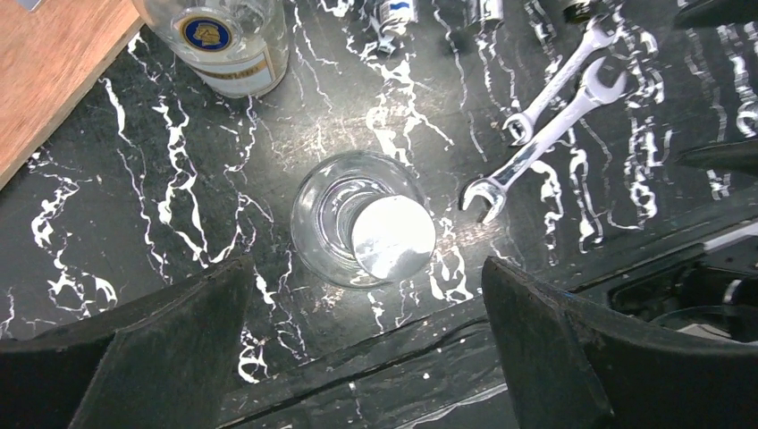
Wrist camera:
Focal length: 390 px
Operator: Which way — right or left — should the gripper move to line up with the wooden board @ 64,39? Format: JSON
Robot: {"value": "left"}
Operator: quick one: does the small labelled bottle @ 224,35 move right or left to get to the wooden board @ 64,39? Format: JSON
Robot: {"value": "left"}
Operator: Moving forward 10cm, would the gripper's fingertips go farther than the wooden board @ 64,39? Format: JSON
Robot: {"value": false}
